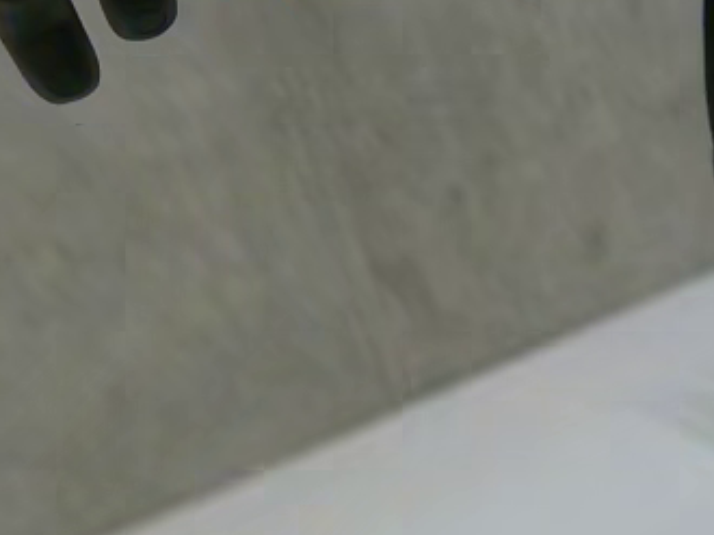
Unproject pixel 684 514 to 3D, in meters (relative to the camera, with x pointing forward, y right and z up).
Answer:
(0.466, 0.186, -0.140)

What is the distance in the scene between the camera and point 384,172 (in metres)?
0.686

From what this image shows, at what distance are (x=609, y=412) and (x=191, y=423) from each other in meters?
0.317

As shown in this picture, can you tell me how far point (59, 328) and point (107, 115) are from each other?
0.157 meters

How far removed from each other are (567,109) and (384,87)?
0.547ft

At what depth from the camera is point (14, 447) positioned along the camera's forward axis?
0.629 m

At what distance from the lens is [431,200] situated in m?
0.700

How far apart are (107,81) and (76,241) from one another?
11.7cm

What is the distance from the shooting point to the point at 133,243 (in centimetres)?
63.7

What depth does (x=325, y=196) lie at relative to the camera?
2.214 ft

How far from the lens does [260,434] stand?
0.679 metres

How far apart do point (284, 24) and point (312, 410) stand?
30.2 cm

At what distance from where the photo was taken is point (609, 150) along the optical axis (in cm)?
74.2

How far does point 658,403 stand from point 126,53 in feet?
1.488

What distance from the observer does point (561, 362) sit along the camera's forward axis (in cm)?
69.7

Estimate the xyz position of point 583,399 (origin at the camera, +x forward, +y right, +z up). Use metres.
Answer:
(0.627, 0.170, -0.099)

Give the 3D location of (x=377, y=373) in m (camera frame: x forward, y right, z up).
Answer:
(0.702, 0.018, -0.088)

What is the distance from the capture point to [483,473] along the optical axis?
22.57 inches

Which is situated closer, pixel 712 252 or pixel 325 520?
pixel 325 520
